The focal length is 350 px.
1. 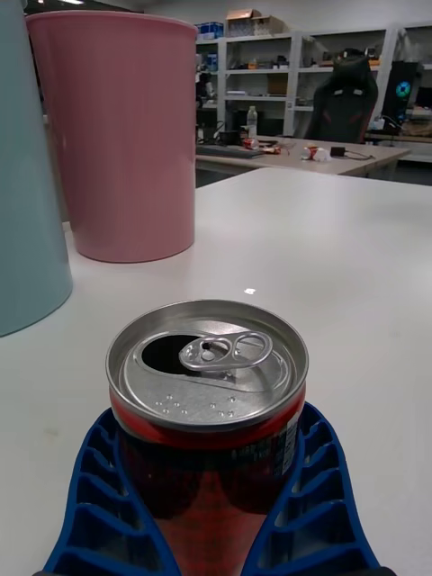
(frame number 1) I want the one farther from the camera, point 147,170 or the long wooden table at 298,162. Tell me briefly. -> The long wooden table at 298,162.
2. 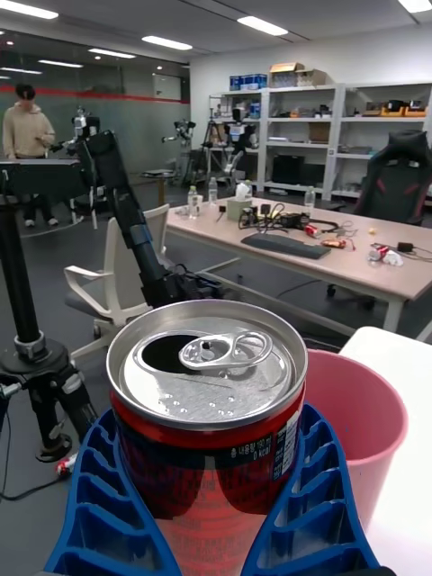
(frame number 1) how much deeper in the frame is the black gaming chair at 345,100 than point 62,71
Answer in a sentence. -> It's 2.51 m deeper.
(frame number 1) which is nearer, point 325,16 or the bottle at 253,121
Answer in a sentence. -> It looks like the bottle at 253,121 is nearer.
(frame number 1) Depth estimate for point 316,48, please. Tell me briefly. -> Depth: 5.98 m.
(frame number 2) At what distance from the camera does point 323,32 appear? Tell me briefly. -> 5.82 m from the camera.
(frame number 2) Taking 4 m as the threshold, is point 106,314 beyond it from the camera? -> No.
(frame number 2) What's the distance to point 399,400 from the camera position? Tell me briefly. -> Maybe 0.35 m.
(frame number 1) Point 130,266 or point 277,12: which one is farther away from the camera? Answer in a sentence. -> I think point 277,12.
